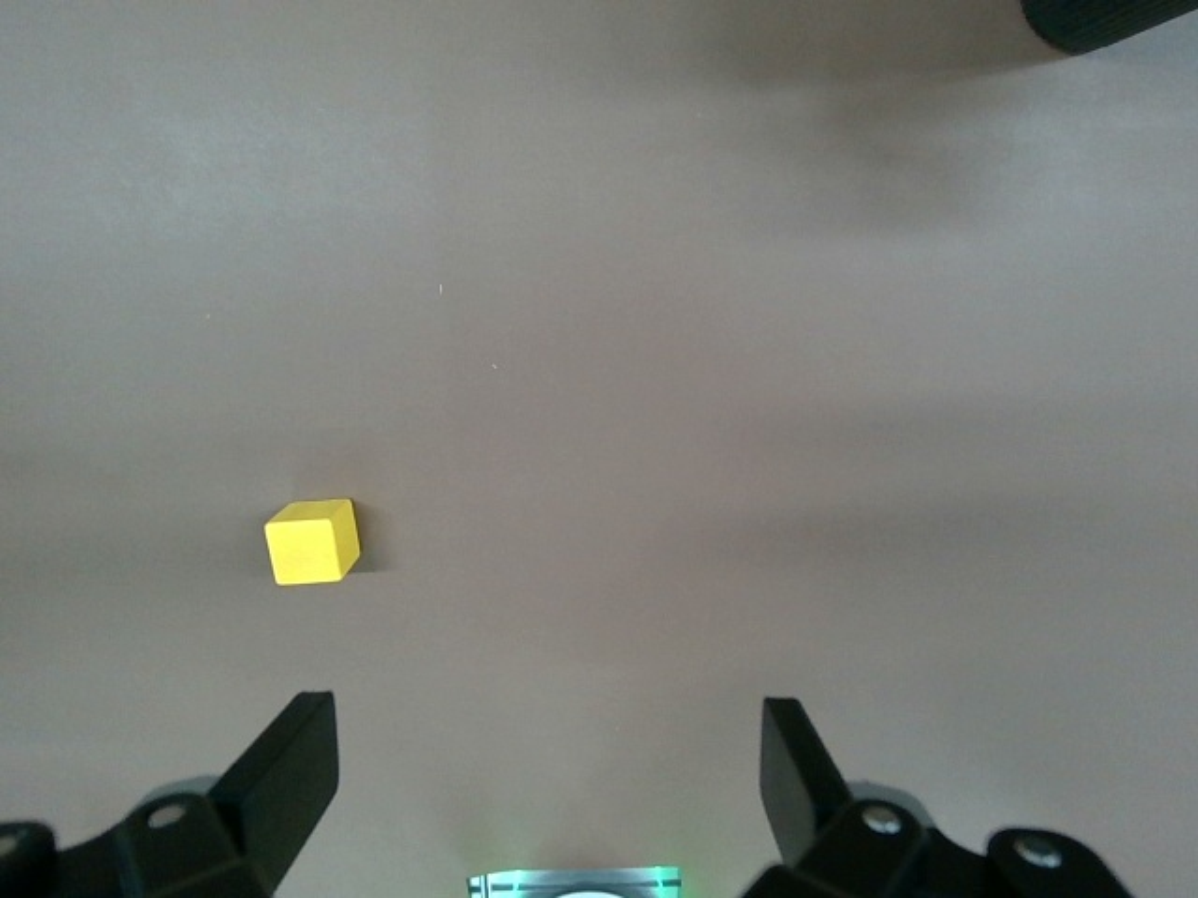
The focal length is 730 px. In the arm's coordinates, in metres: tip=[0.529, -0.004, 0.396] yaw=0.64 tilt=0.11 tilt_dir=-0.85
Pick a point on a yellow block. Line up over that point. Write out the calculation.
Yellow block: pixel (313, 547)
Going straight down, the gripper lands at: (578, 411)
Gap right in the image ≈ -0.189 m
Gap up in the image ≈ -0.087 m
Image right, in the arm's axes = (cos(yaw), sin(yaw)) = (cos(0.64), sin(0.64)) = (0.802, 0.597)
Image up, in the arm's axes = (-sin(yaw), cos(yaw)) = (-0.597, 0.802)
Move = gap right × image right + gap up × image up = -0.189 × (0.802, 0.597) + (-0.087) × (-0.597, 0.802) = (-0.100, -0.183) m
Goal = tip + move = (0.529, -0.004) + (-0.100, -0.183) = (0.429, -0.187) m
Distance to move = √((-0.100)² + (-0.183)²) = 0.209 m
Lined up already (within 0.02 m)? 0.209 ≥ 0.02, so no
